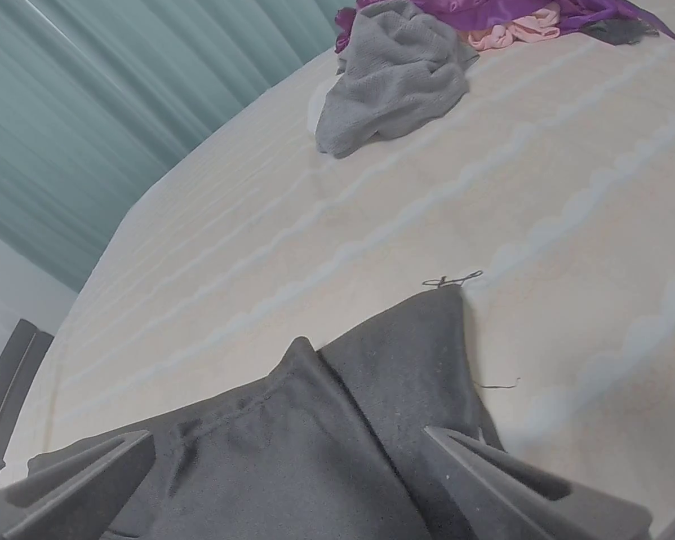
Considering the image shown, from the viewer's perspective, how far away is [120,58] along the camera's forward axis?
0.975 metres

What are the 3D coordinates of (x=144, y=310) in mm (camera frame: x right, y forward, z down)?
(-275, 357, 56)

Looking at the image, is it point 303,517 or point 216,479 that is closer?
point 303,517

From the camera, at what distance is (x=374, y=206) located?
9.43 inches

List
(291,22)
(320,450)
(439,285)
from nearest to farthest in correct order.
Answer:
(320,450), (439,285), (291,22)

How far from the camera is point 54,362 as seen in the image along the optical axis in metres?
0.496

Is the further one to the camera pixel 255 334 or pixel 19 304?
pixel 19 304

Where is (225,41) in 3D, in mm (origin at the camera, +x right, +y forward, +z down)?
(-465, 1085, -1069)

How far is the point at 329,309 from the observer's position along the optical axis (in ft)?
0.647

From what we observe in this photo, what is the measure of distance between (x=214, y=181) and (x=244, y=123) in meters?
0.394

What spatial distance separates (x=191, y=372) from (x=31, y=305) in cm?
242.7

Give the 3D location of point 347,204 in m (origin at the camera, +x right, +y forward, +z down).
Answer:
(0.010, 0.261, -0.058)

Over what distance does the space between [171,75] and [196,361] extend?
1.504m

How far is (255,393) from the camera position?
0.167 meters

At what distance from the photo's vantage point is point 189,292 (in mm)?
315

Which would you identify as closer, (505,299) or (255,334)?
(505,299)

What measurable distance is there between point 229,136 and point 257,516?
92.7cm

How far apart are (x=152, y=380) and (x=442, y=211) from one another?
30.4 centimetres

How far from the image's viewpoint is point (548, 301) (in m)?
0.133

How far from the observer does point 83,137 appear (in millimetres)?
1155

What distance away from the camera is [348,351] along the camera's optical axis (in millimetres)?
156

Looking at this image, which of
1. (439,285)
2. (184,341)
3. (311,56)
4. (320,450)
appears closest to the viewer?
(320,450)

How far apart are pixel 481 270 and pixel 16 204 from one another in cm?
251.7
